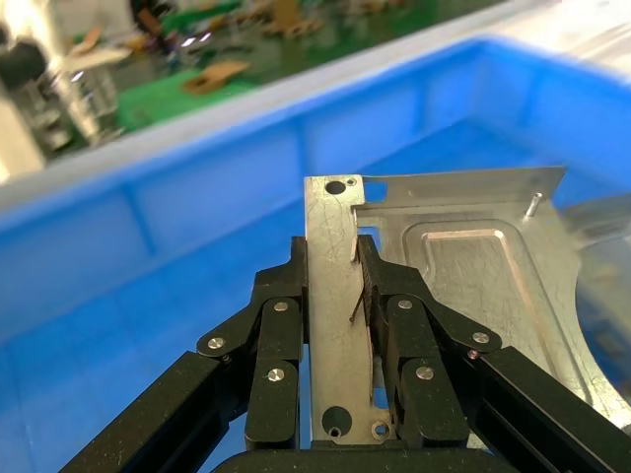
- How far from the camera would you say the point at column 163, row 291 is?
A: 5.8 inches
B: 12.2 inches
C: 8.4 inches
- B
- Q: distance between the blue tray seen at column 81, row 277 and the point at column 236, row 266?
A: 6.2 inches
B: 4.2 inches
C: 2.9 inches
- B
- Based on this photo, what's the distance between the point at column 132, row 375 and the point at column 163, row 291?
A: 2.7 inches
B: 1.4 inches
- A
- Report the depth value at the blue tray seen at column 81, row 277.
A: 19.3 inches
B: 11.5 inches
- B
- Is the point at column 283, row 310 nearer than 8.9 inches to the camera or not?
A: No
B: Yes
- B
- Compared with the point at column 103, row 246, is the point at column 287, row 136 farther from the camera?
A: No
B: Yes
- B
